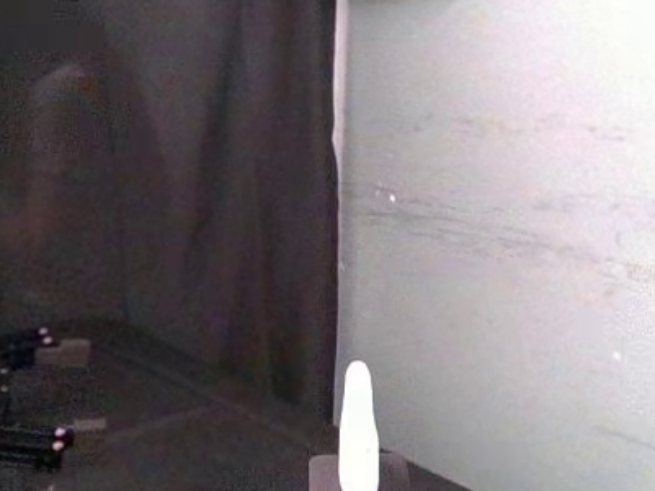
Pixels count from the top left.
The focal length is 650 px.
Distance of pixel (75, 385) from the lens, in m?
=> Roughly 0.673 m from the viewpoint.
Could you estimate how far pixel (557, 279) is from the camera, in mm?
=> Maybe 758 mm.
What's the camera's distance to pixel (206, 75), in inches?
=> Maybe 34.6 in.
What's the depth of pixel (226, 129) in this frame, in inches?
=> Roughly 35.5 in from the viewpoint.
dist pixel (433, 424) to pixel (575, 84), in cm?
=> roughly 48.5 cm
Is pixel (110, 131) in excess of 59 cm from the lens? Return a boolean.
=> true
